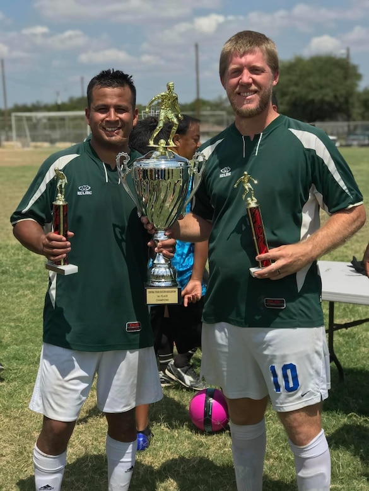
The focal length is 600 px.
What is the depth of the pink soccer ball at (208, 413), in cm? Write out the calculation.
Endpoints: (209, 388), (209, 433)
True span ≈ 32.3 cm
Span in pixels = 433 - 388 = 45 px
Depth = focal length × true span / span in pixels = 600 × 32.3 / 45 = 430.7 cm
